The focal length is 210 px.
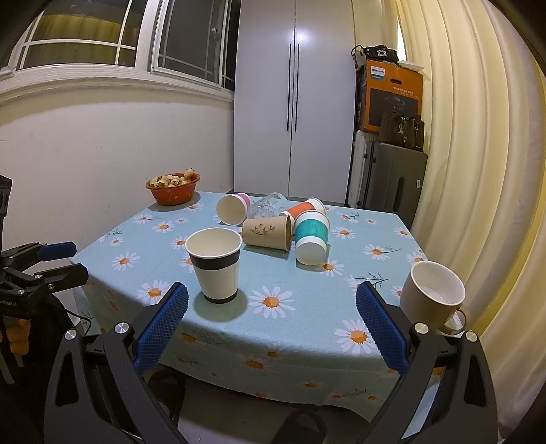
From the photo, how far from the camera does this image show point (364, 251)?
0.411 meters

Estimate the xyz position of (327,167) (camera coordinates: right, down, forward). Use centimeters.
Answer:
(47.9, -49.4, 165.5)

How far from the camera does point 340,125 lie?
4.844ft

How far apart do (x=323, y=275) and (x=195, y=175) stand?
54.6 centimetres

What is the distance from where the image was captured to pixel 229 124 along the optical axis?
165.5cm

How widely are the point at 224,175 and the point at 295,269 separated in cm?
156.3

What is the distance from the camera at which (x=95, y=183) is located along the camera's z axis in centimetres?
58.0

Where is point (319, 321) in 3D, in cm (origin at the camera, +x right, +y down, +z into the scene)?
(6.6, 12.8, 25.6)

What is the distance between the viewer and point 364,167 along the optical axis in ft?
4.403

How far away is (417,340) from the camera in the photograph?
0.056m

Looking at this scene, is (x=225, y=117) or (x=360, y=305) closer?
(x=360, y=305)

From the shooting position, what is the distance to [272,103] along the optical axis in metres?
1.518

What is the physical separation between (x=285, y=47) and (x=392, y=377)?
2006 mm

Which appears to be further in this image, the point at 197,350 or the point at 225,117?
the point at 225,117

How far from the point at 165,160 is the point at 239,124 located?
2.952ft

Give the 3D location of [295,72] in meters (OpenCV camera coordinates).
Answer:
(0.200, -1.253, 1.354)

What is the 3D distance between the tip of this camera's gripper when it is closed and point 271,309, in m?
0.168

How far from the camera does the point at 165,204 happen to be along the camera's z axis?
0.598 metres

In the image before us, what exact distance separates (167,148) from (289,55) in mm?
1256

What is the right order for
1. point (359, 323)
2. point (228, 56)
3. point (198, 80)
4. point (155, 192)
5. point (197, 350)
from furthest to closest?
point (228, 56) > point (198, 80) > point (155, 192) > point (197, 350) > point (359, 323)

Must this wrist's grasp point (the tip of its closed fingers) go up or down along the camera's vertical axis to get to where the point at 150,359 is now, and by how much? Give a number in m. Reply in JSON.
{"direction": "down", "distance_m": 0.017}

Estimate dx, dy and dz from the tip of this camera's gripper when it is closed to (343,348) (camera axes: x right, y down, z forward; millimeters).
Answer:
(88, 113, 85)

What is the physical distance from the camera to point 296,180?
5.806 feet

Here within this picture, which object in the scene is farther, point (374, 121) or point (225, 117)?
point (225, 117)

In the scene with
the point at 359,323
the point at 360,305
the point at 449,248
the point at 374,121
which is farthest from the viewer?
the point at 374,121

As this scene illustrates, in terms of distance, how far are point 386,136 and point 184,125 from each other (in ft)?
4.066

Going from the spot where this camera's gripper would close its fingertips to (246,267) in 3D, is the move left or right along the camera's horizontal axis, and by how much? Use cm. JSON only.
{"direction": "left", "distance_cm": 4.4}
